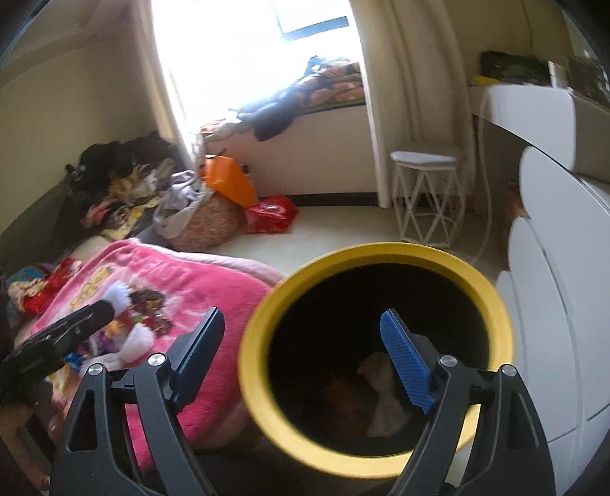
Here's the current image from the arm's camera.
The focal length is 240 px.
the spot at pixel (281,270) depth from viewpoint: 119.4 centimeters
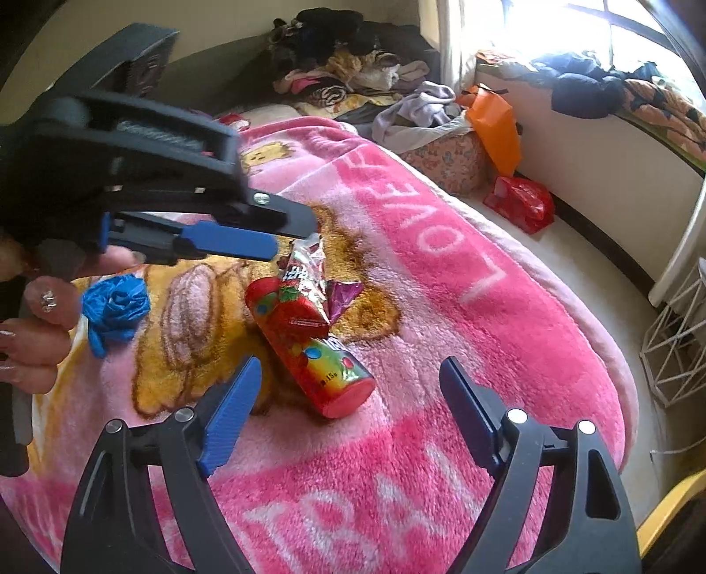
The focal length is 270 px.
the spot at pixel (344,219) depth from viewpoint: 22.8 centimeters
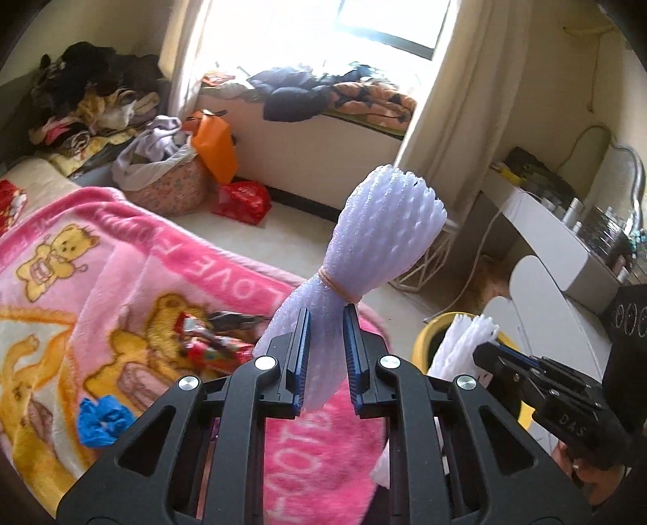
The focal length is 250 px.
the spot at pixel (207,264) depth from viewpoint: 36.6 centimeters
